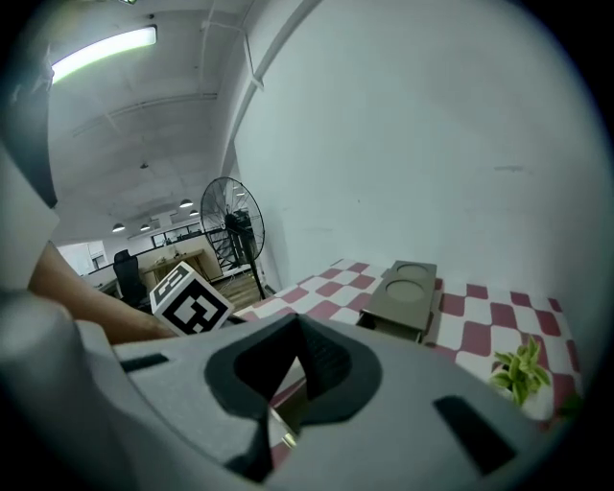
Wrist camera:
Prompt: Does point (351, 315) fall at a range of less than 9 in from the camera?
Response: No.

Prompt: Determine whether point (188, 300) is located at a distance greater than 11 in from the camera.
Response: No.

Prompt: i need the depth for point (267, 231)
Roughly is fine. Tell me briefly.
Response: Looks like 50 in.

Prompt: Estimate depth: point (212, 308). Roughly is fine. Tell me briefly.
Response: 5 in, roughly.

